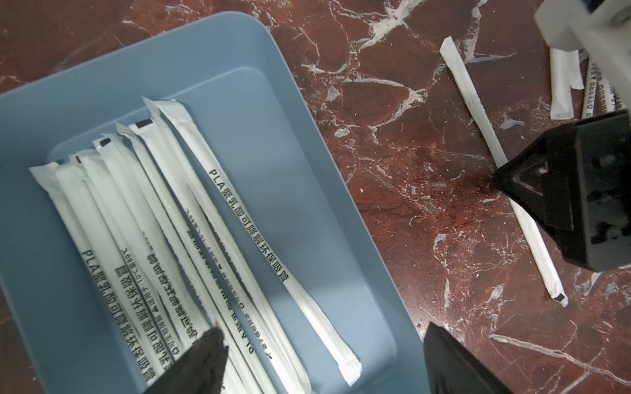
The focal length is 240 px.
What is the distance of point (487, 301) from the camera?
0.622 feet

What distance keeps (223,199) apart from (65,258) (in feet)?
0.321

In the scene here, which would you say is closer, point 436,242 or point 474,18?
point 436,242

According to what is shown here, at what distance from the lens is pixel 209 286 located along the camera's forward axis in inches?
6.56

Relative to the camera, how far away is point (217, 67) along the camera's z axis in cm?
18.7

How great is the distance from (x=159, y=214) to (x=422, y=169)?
20.1 cm

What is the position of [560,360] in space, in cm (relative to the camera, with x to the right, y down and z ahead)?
(20.1, 12.6, 18.8)

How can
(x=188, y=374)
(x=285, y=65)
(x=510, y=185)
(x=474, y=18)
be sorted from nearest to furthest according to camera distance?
(x=188, y=374) < (x=285, y=65) < (x=510, y=185) < (x=474, y=18)

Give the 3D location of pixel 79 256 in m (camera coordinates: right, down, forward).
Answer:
(-0.154, 0.037, 0.165)

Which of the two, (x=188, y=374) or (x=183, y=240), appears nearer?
(x=188, y=374)

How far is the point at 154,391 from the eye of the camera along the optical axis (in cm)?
6.6

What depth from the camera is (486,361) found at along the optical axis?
0.184m

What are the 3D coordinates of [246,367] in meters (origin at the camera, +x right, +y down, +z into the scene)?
(-0.046, 0.108, 0.163)

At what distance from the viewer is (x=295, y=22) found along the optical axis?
20.7 cm

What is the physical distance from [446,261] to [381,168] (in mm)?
89

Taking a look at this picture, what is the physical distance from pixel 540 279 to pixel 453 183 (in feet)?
0.347

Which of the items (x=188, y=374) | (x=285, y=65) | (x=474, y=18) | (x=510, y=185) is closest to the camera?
(x=188, y=374)

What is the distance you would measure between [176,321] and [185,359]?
0.335ft

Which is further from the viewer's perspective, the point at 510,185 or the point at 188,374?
the point at 510,185

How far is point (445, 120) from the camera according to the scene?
20.7cm

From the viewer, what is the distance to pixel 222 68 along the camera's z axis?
0.622 feet

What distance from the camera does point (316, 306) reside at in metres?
0.174

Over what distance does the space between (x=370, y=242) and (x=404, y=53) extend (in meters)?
0.163
